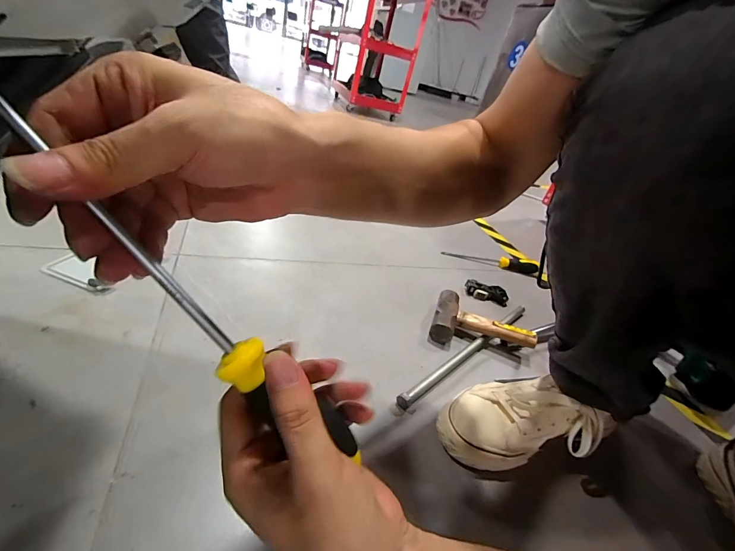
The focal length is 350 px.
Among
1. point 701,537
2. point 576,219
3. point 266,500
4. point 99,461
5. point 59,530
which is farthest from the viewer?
point 701,537

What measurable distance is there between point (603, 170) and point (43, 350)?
0.556m

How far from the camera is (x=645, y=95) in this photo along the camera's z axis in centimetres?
16.8

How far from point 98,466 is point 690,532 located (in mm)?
626

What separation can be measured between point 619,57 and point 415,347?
1.408 ft

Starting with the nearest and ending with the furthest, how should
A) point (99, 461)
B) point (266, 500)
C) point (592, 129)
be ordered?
point (266, 500), point (592, 129), point (99, 461)

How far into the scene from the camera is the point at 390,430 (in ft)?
1.348

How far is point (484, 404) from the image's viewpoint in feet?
1.390

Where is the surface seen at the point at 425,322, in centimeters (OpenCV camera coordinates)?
(10.2, 8.3, 60.3)

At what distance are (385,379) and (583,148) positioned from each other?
367 millimetres

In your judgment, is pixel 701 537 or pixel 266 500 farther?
pixel 701 537

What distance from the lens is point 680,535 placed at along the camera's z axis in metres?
0.388

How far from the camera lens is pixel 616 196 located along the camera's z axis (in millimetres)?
186

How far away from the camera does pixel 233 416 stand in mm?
183

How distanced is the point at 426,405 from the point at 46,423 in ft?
1.317

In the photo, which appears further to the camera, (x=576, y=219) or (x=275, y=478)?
(x=576, y=219)

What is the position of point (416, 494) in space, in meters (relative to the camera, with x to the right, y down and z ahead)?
(0.050, 0.223, 0.352)

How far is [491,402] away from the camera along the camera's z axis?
16.83 inches

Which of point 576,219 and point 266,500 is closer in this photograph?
point 266,500

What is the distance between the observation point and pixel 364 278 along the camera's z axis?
0.693m

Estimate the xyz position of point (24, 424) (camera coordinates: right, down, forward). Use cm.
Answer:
(-31.6, 13.8, 31.9)

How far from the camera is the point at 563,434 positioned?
398 millimetres
